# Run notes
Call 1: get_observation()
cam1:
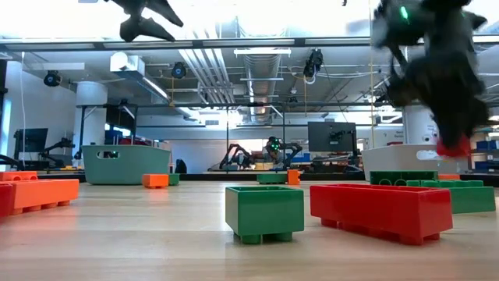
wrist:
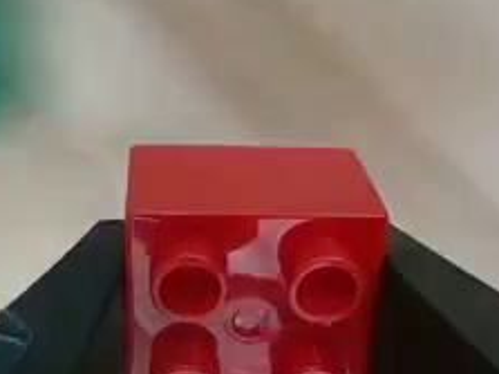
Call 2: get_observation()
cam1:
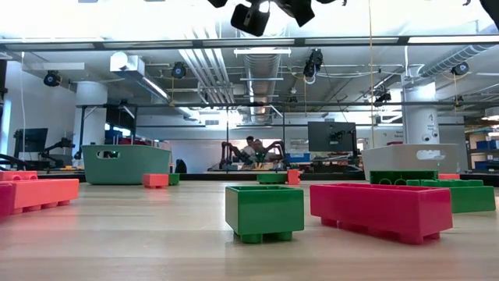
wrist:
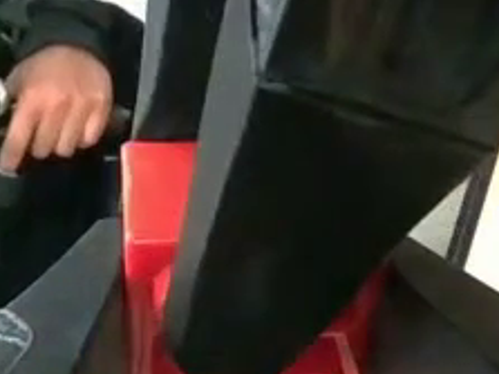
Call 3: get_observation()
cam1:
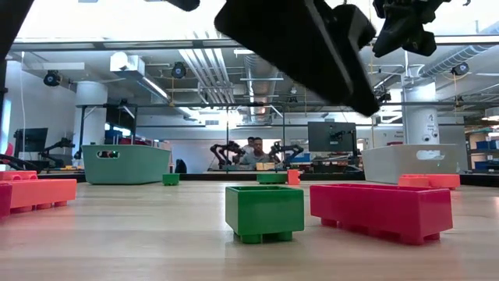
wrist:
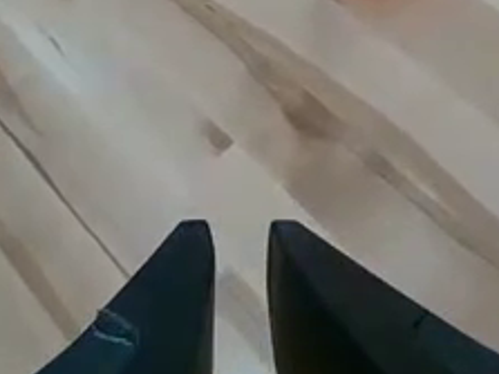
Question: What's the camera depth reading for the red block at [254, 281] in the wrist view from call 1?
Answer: Roughly 9.1 centimetres

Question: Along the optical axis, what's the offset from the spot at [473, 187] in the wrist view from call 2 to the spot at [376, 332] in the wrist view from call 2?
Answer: Roughly -45.7 centimetres

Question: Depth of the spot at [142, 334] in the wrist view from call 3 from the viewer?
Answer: Roughly 7.1 centimetres

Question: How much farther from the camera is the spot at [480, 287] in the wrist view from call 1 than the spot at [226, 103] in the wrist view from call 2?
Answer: 2.1 centimetres

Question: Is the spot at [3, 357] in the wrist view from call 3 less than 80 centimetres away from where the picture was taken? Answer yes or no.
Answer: Yes

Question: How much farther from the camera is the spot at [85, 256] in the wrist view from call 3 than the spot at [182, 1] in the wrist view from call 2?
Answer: 28.7 centimetres

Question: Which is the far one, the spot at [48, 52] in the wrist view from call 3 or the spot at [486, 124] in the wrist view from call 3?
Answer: The spot at [48, 52] in the wrist view from call 3

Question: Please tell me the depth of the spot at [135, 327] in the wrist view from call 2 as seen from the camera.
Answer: Roughly 9.1 centimetres

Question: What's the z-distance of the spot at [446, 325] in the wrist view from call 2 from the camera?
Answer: Roughly 7.6 centimetres

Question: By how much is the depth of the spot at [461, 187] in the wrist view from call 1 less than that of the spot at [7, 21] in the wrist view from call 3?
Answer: 25.9 centimetres

